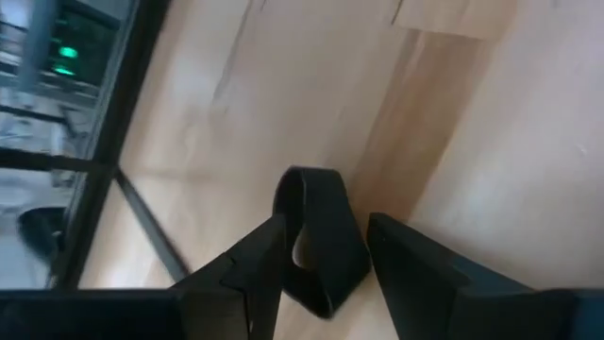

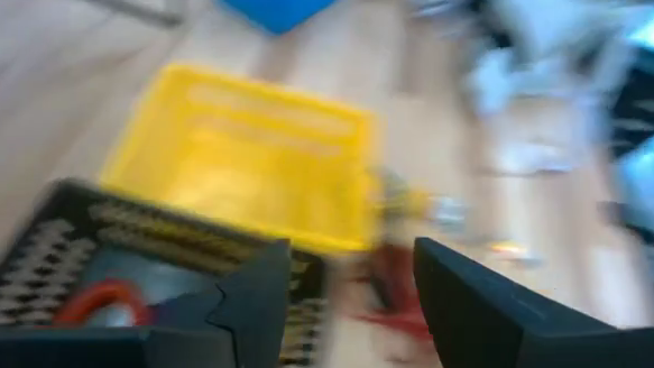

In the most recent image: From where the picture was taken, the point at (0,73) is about 0.275 m away.
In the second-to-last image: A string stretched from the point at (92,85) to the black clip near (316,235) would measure 2.853 m.
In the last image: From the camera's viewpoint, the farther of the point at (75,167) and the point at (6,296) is the point at (75,167).
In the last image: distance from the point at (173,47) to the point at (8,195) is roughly 0.183 m
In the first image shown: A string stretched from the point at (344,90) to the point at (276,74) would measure 0.041 m.
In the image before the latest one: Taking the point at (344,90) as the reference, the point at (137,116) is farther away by 0.112 m.
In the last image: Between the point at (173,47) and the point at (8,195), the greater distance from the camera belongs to the point at (173,47).
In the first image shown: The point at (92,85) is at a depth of 2.331 m.
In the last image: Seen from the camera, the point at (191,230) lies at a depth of 0.197 m.
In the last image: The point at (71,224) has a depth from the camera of 0.196 m.
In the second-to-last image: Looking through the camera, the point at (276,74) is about 0.144 m away.
